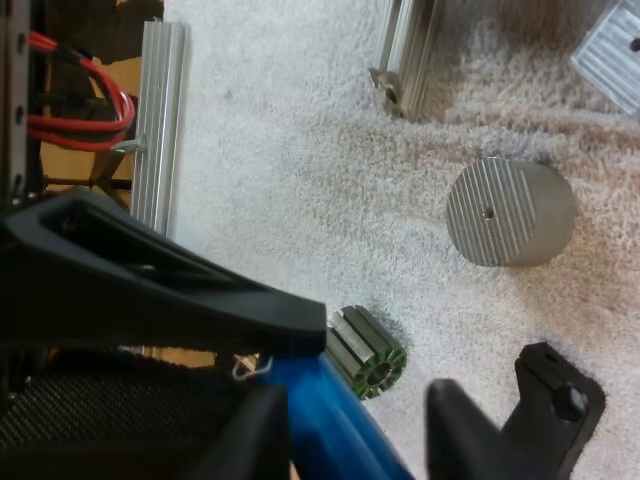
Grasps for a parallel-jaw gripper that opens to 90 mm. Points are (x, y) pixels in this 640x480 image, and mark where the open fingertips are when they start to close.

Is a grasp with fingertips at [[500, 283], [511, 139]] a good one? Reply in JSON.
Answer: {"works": true}

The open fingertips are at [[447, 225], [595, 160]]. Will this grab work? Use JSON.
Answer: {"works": true}

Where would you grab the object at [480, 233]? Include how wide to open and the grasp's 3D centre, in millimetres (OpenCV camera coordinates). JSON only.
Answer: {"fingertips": [[514, 287], [520, 136]], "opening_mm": 71, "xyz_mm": [89, -17, 287]}

